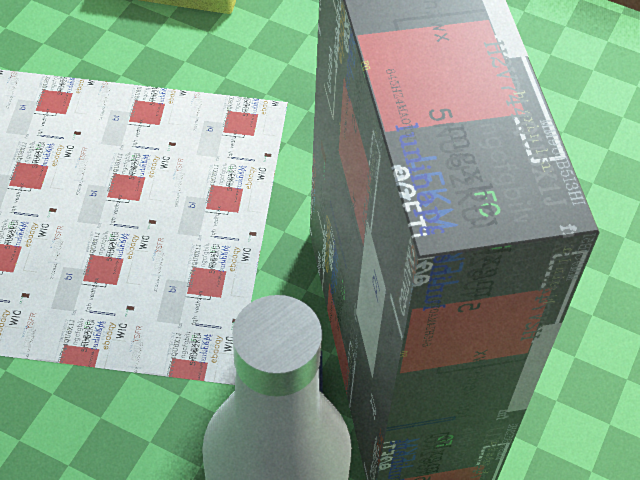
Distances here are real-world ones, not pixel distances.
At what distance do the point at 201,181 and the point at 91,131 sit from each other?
0.271 feet

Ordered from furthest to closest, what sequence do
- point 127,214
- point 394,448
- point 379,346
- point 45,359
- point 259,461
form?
point 127,214 > point 45,359 > point 394,448 > point 379,346 > point 259,461

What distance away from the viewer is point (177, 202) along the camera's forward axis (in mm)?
691

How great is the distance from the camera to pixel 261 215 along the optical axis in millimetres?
687

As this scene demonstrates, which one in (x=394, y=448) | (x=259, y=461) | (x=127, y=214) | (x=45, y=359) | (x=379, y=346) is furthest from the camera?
(x=127, y=214)

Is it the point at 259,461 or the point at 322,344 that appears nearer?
the point at 259,461

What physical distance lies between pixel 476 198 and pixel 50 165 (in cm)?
37.4

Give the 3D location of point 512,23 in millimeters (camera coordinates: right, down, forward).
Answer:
(79, -89, 459)

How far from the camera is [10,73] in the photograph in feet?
2.451

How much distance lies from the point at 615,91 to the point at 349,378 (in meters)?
0.297

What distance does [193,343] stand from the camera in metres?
0.635

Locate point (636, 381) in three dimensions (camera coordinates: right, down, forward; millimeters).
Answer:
(178, 80, 631)

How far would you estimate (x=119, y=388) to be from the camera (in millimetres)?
618

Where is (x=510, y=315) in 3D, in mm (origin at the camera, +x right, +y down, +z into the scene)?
(75, 30, 440)

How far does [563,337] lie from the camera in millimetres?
645

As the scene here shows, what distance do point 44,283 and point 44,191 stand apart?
0.222 feet

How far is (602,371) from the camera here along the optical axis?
0.634 metres

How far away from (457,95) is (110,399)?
284mm

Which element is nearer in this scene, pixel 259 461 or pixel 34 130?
pixel 259 461

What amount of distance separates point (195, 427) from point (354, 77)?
236mm

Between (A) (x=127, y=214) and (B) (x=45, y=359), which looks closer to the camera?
(B) (x=45, y=359)

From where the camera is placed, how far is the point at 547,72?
0.763 metres

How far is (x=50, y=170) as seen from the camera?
702 mm
